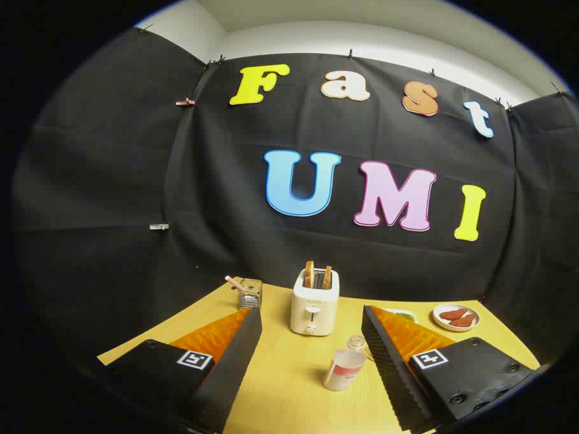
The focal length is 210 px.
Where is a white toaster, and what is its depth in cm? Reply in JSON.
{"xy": [315, 302], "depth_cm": 47.1}
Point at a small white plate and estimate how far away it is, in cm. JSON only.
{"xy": [456, 316], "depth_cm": 54.0}
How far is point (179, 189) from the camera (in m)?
0.809
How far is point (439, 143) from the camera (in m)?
0.782
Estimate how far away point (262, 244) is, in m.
0.840
